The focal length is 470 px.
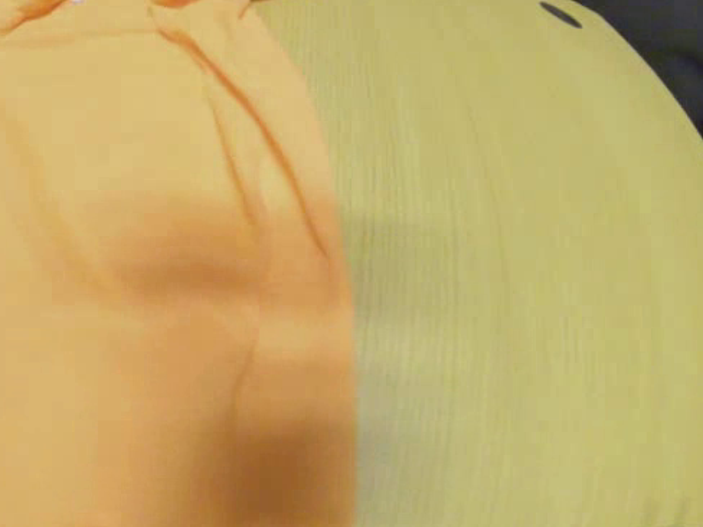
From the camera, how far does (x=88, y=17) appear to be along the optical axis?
232 millimetres

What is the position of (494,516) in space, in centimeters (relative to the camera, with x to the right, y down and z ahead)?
(6.6, 10.4, 15.3)

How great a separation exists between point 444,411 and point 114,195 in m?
0.16

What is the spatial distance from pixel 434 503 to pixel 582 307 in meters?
0.12

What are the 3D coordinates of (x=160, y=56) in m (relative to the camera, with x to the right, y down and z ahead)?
(-0.091, -0.135, 0.219)

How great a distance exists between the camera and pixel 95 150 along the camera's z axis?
0.18m

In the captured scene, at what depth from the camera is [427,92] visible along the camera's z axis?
0.831 feet

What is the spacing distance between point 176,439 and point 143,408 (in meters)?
0.02

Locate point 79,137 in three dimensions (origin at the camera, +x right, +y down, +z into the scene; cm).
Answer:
(-11.7, -7.3, 18.2)

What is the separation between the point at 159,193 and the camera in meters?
0.18

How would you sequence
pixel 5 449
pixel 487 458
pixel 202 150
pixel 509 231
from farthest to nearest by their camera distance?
pixel 509 231 > pixel 202 150 > pixel 487 458 > pixel 5 449

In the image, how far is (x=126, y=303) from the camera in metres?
0.15

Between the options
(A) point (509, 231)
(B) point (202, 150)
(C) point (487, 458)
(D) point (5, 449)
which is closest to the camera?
(D) point (5, 449)

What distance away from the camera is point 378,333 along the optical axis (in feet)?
0.57

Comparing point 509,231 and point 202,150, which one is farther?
point 509,231

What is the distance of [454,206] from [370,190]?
0.132ft

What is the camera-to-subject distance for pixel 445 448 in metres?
0.16

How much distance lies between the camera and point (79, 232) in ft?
0.53

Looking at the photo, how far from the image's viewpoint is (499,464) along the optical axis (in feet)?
0.53

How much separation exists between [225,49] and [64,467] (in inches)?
9.64

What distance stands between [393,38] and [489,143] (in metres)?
0.11

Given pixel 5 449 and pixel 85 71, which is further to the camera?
pixel 85 71

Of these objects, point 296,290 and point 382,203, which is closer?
point 296,290
